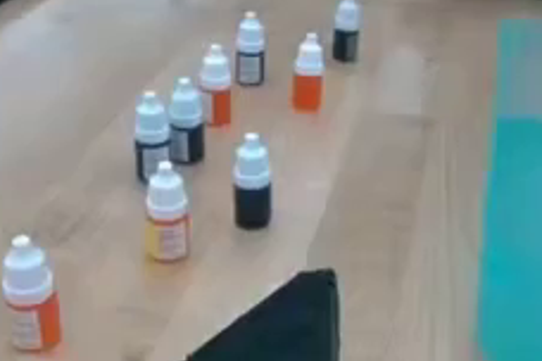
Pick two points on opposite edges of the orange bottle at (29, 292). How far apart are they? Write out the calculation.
Real size ≈ 4.7 cm
Opposite edges: (20, 235), (40, 350)
Size in pixels = √((40 - 20)² + (350 - 235)²) = 117 px
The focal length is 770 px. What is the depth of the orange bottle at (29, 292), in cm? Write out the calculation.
Distance from the camera = focal length × real size / size in pixels = 770 × 4.7 / 117 = 30.9 cm
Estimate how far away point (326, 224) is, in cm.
39.7
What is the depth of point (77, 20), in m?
0.585
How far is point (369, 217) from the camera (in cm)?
40.4
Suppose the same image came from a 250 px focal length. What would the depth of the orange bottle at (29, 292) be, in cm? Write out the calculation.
Distance from the camera = focal length × real size / size in pixels = 250 × 4.7 / 117 = 10.0 cm
